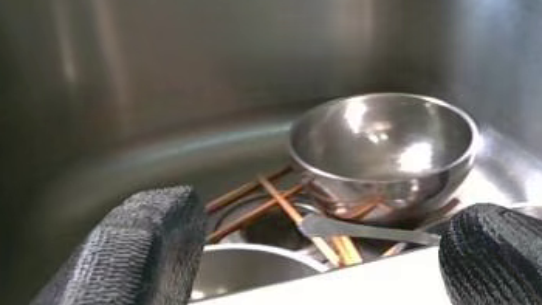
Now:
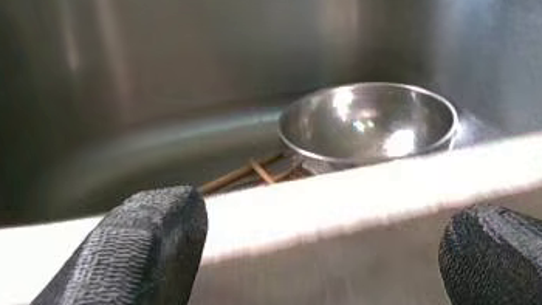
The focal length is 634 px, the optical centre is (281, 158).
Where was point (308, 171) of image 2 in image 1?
[320, 188]
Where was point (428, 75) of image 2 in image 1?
[445, 85]
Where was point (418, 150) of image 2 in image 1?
[435, 166]
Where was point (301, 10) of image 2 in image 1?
[309, 16]
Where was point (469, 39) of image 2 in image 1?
[488, 48]
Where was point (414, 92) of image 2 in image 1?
[430, 103]
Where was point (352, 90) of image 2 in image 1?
[364, 101]
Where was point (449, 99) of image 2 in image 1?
[468, 112]
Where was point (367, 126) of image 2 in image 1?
[381, 138]
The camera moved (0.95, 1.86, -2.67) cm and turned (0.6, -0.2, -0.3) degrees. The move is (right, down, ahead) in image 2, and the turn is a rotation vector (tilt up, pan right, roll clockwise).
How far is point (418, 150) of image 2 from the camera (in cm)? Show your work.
Match in image 1: (435, 166)
Lens distortion: small
With the camera's turn undone = (435, 166) rotated by (-0.6, 0.2, 0.3) degrees = (437, 173)
Disparity in y = 173 - 150 = 23 px
Pixels from centre = 173 - 158 = 15 px
Depth = (focal length * move down - pixels from centre * move ahead) / disparity = (634 * 1.86 - 15 * (-2.67)) / 23 = (1179.24 - (-40.05)) / 23 = 1219.29 / 23 = 53.0 cm
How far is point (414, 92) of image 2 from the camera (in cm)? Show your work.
Match in image 1: (430, 103)
Lens distortion: small
With the camera's turn undone = (430, 103) rotated by (-0.6, 0.2, 0.3) degrees = (432, 110)
Disparity in x = 432 - 414 = 18 px
Pixels from centre = 432 - 281 = 151 px
Depth = (focal length * move right - pixels from centre * move ahead) / disparity = (634 * 0.95 - 151 * (-2.67)) / 18 = (602.3 - (-403.17)) / 18 = 1005.47 / 18 = 55.9 cm
